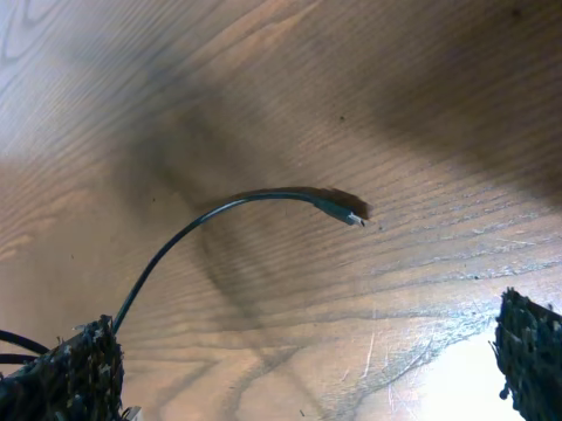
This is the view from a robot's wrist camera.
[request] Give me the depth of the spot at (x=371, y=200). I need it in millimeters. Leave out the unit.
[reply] 193
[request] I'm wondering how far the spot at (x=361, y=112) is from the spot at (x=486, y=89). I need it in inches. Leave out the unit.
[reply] 2.3
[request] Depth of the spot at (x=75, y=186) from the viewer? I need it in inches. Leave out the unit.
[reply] 15.6
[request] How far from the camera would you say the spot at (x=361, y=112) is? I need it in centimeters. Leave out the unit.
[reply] 19.5
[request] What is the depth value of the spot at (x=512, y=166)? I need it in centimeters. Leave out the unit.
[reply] 15.4
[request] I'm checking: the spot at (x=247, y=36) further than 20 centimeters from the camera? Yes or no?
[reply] yes
